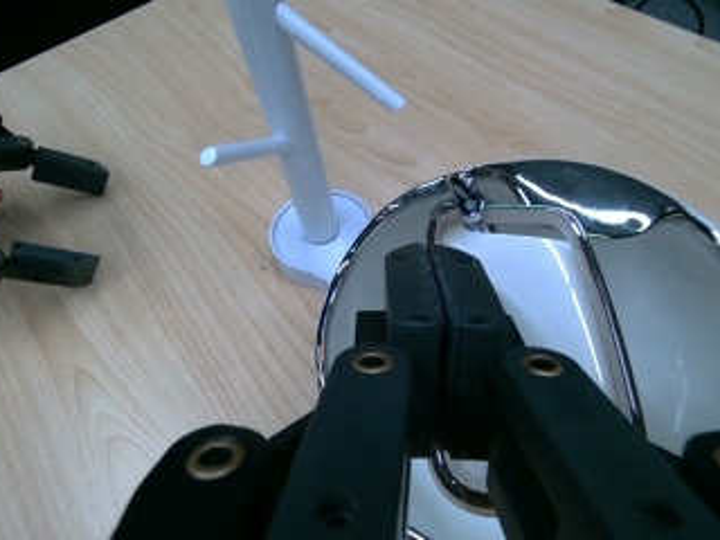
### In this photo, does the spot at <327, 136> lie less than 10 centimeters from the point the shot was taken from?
Nope.

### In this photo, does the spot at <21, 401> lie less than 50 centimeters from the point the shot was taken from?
Yep.

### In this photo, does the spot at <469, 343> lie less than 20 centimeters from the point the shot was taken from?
Yep.

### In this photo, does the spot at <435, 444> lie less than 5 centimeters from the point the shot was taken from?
Nope.

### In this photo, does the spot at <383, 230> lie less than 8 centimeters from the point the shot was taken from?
Nope.

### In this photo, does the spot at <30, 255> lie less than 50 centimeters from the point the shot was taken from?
Yep.

